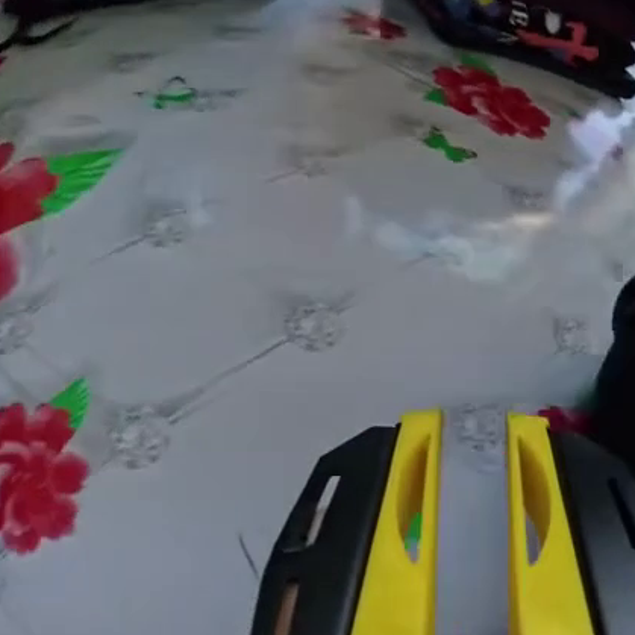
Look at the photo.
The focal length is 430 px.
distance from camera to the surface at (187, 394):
25 cm
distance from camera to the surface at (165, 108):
38 cm
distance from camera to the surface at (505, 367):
28 cm
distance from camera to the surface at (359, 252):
32 cm
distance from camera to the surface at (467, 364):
28 cm
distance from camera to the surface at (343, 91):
43 cm
